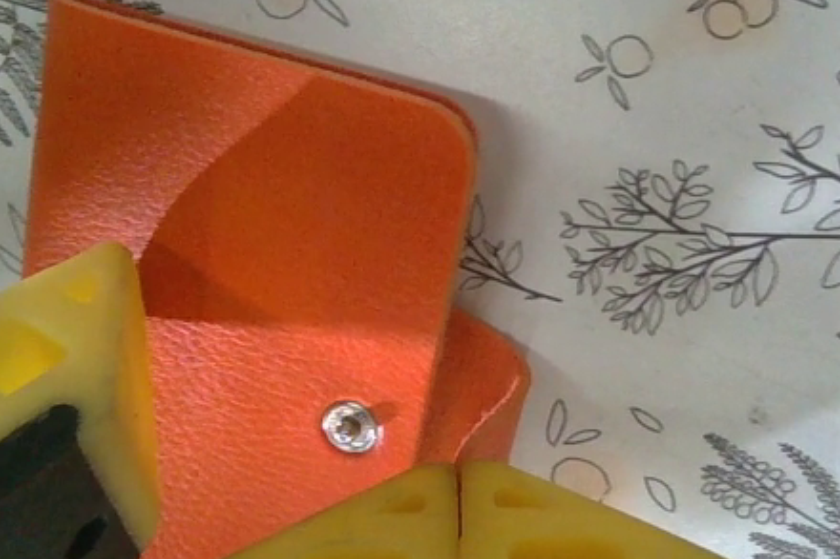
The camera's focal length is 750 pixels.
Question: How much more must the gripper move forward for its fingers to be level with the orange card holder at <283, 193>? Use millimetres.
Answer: approximately 30 mm

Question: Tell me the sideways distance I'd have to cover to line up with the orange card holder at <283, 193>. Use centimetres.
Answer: left by 2.5 cm

